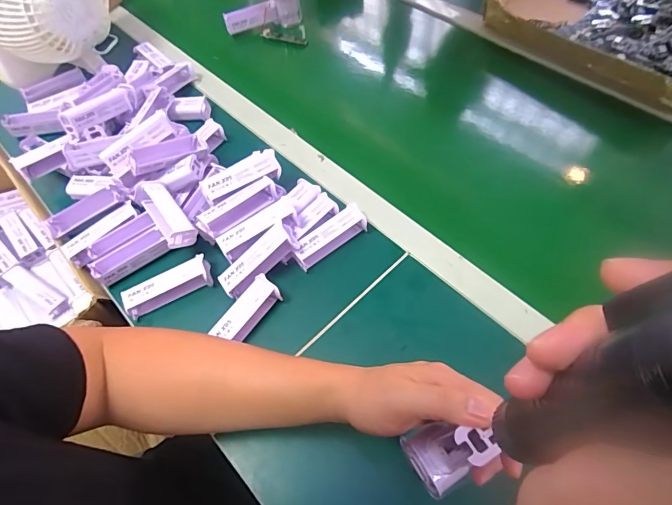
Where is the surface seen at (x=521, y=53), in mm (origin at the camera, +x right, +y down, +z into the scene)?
(327, -351, 735)

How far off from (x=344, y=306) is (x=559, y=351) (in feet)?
1.146

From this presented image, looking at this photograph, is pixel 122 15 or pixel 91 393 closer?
pixel 91 393

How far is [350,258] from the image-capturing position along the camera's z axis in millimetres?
521

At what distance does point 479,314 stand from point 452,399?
202 millimetres

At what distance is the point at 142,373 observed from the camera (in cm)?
36.3

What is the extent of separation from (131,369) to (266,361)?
0.118m

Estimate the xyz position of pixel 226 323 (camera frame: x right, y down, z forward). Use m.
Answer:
(-0.121, 0.078, 0.462)

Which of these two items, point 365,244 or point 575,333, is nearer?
point 575,333

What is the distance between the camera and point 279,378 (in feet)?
1.160

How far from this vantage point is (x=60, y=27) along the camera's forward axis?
2.139 ft

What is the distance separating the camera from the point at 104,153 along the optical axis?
547mm

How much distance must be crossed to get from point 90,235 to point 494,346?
508 mm

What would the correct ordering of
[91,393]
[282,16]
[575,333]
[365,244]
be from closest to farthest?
[575,333]
[91,393]
[365,244]
[282,16]

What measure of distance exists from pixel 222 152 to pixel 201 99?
10.6cm

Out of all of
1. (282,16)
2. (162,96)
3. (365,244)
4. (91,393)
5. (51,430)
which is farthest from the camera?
(282,16)

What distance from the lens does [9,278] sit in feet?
2.080

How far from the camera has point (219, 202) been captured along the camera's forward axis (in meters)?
0.508

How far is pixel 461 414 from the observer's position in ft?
0.904

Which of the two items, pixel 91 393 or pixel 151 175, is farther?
pixel 151 175

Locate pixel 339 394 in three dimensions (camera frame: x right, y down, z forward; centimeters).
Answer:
(0.3, 11.2, 32.9)

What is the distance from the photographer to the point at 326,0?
105.6cm

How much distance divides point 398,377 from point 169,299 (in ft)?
1.018
